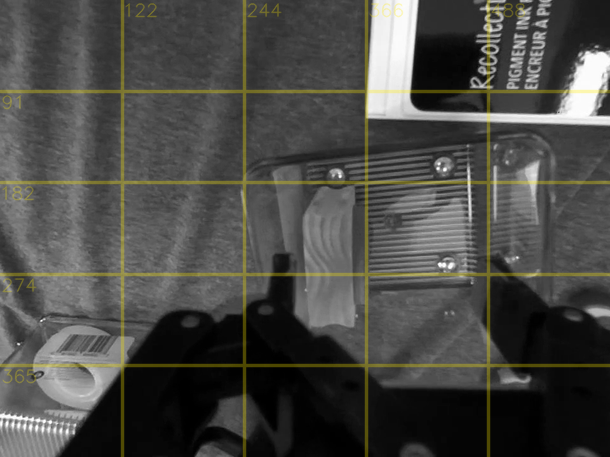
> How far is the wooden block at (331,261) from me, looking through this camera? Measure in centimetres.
The depth is 19.0 cm.
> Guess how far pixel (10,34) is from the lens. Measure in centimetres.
I'd say 23.6 cm.
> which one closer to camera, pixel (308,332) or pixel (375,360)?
Pixel (308,332), it seems.
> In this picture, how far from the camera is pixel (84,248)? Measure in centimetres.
Depth: 27.2 cm.
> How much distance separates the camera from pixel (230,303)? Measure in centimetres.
Its depth is about 27.1 cm.
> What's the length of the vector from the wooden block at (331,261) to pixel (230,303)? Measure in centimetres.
Approximately 10.2 cm.
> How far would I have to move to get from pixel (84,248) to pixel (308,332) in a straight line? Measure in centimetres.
Close to 21.2 cm.
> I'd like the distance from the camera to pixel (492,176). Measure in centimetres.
Its depth is about 22.5 cm.
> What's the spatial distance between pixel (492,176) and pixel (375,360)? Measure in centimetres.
Close to 12.2 cm.
